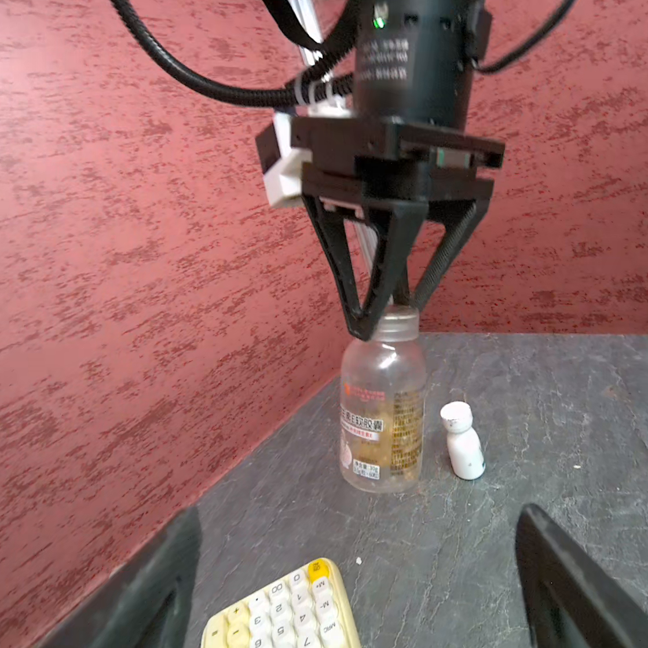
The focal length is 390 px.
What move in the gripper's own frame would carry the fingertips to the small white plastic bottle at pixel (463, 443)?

right 11.5 cm / down 21.8 cm / forward 24.3 cm

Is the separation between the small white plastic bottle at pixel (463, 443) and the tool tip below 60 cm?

yes

